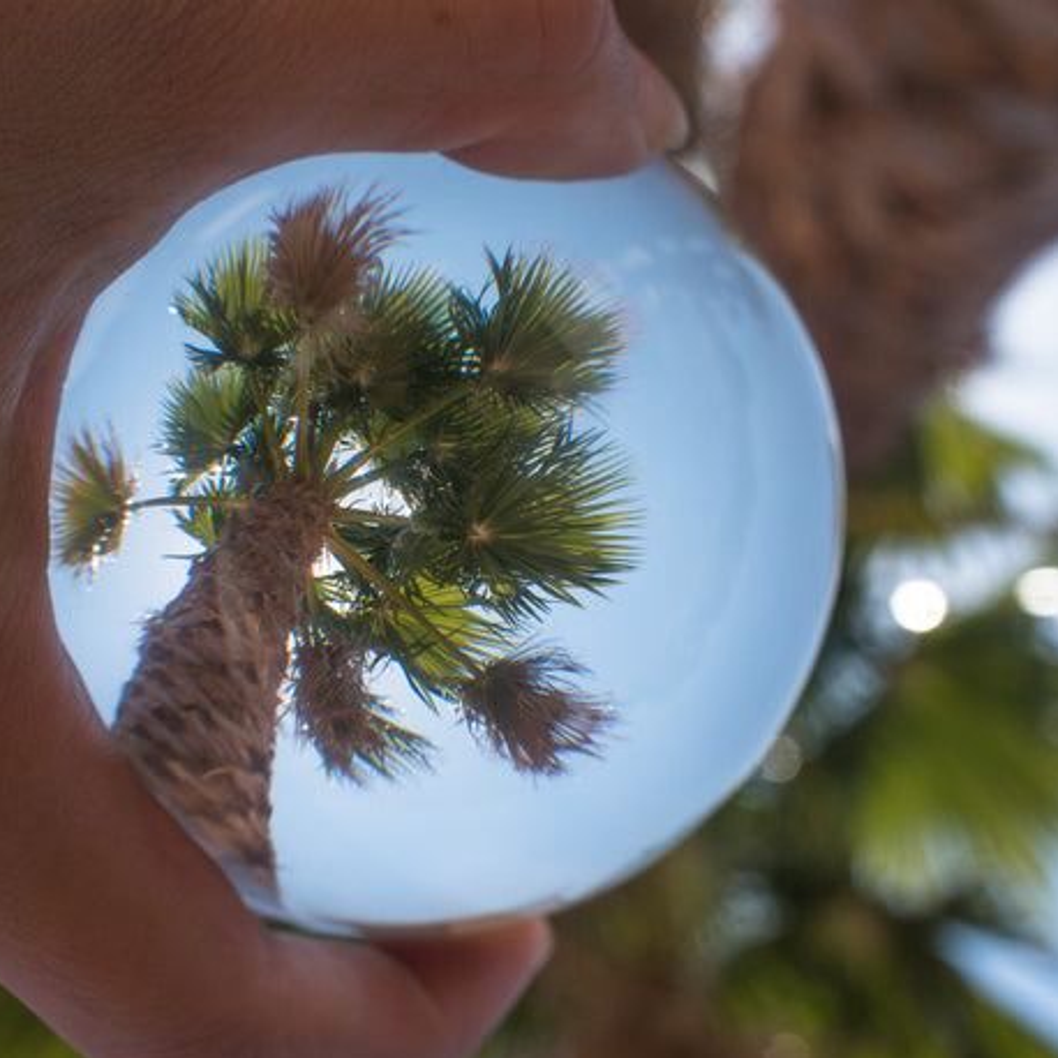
In reality, the crystal sphere at [587, 647] is 0.079 m wide.
